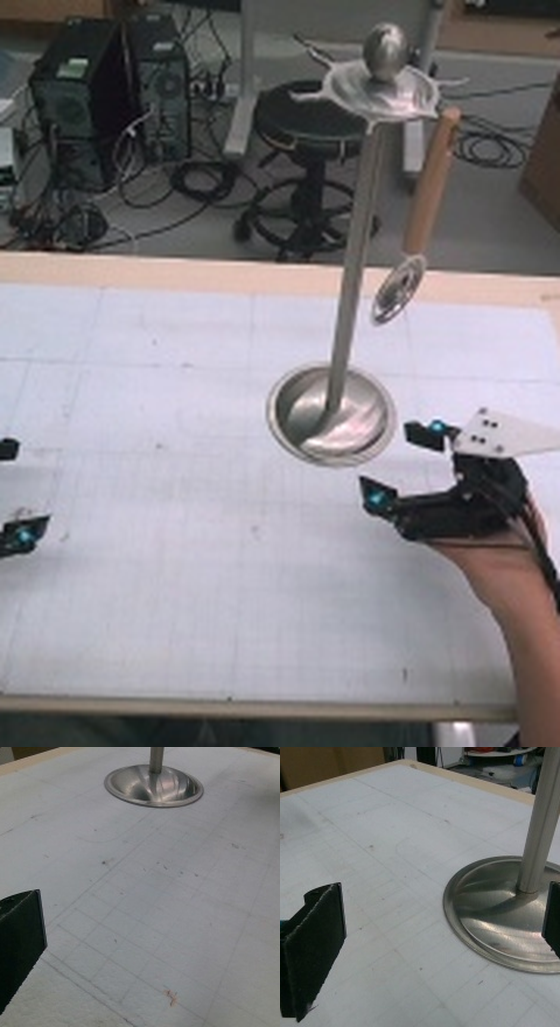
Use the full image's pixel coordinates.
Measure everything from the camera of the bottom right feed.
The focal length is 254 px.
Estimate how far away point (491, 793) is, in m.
0.432
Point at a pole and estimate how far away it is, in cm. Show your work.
Location: (544, 817)
Edges: (531, 815), (557, 821)
Apparent size = sqrt((557 - 531)^2 + (821 - 815)^2) = 27 px
Physical size: about 1.9 cm
Distance = focal length * physical size / apparent size = 254 * 1.9 / 27 = 17.9 cm
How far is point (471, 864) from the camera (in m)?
0.277
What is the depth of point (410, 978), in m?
0.185
